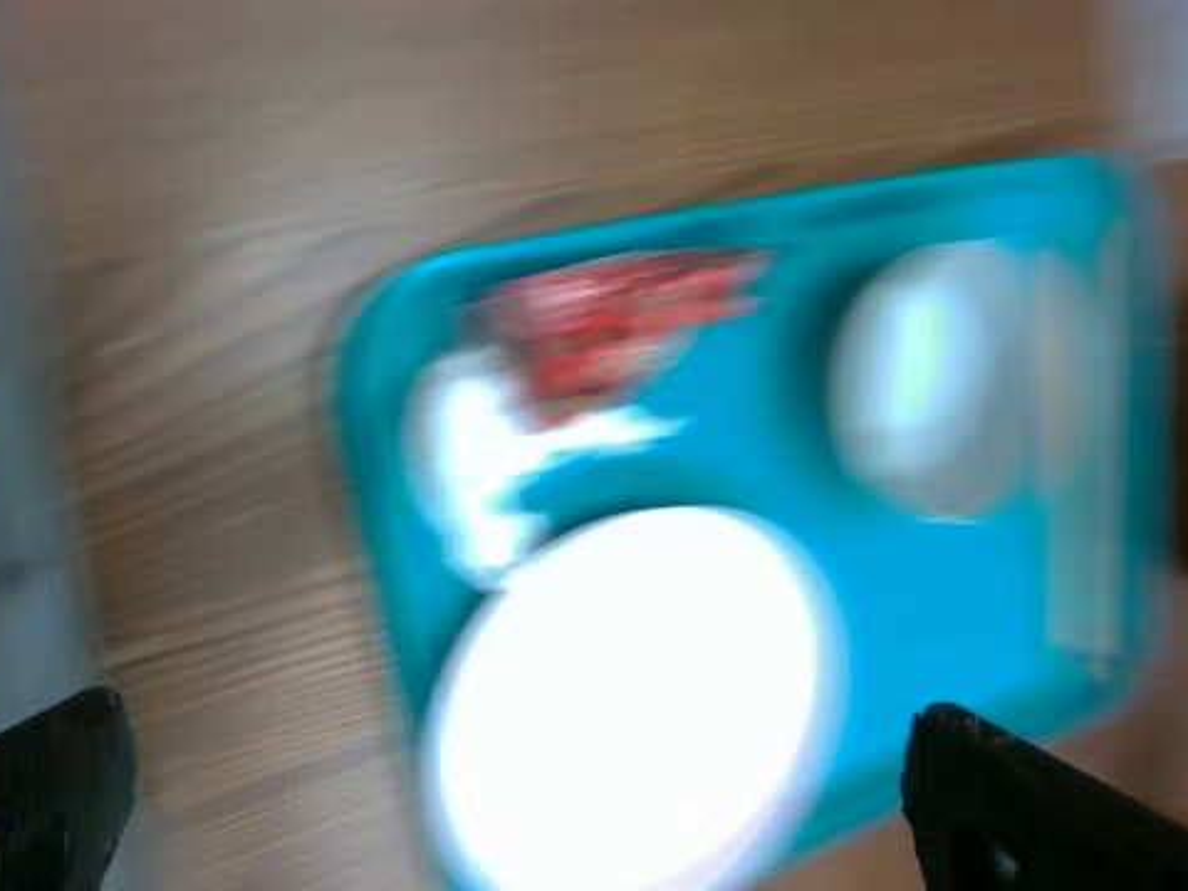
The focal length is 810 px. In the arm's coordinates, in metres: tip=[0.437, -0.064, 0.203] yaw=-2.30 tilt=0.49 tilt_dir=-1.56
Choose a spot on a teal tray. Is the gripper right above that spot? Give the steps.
Teal tray: pixel (941, 582)
Going straight down, the gripper lands at: (304, 471)
Offset right in the image ~ 0.315 m
Offset up in the image ~ -0.074 m
Image right, in the arm's axes = (cos(yaw), sin(yaw)) = (cos(-2.30), sin(-2.30)) = (-0.666, -0.746)
Image up, in the arm's axes = (-sin(yaw), cos(yaw)) = (0.746, -0.666)
Move = offset right * image right + offset up * image up = 0.315 * (-0.666, -0.746) + (-0.074) * (0.746, -0.666) = (-0.265, -0.186) m
Goal = tip + move = (0.437, -0.064) + (-0.265, -0.186) = (0.172, -0.250) m
Length of the move = sqrt((-0.265)**2 + (-0.186)**2) = 0.324 m
Lined up (within 0.02 m)? 0.324 >= 0.02, so no
